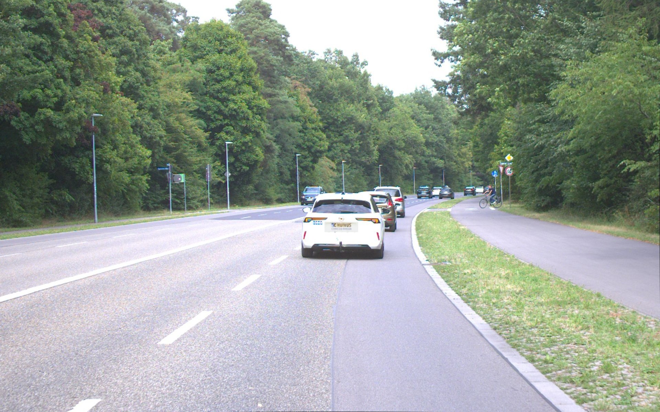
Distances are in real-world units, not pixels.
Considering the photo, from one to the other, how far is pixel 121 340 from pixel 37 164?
167 feet

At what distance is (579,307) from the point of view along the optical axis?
48.3ft

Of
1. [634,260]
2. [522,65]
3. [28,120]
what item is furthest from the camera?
[522,65]

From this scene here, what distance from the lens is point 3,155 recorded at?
161 feet

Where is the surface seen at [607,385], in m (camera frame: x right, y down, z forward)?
(2.15, 1.40, 9.04)

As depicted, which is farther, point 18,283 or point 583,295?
point 18,283

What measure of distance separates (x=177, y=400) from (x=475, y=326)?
18.4ft

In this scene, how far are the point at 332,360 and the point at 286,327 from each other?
2.40 metres

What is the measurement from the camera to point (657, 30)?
156ft

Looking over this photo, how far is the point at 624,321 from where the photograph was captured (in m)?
13.0

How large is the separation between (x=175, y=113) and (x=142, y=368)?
70.6m

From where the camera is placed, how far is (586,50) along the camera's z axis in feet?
154

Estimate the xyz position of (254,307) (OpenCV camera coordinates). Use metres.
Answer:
(-0.93, 1.33, 14.95)

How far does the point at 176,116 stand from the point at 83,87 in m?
26.1

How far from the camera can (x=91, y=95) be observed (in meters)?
51.4

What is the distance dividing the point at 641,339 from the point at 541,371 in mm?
1677

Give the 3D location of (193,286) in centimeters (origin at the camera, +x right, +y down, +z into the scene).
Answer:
(-203, 127, 1783)

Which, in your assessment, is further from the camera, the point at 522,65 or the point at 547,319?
the point at 522,65

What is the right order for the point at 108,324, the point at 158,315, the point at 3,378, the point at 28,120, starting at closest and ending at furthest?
the point at 3,378 → the point at 108,324 → the point at 158,315 → the point at 28,120

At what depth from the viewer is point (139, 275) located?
793 inches

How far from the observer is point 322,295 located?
54.5 ft

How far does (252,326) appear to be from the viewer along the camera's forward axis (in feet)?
42.0
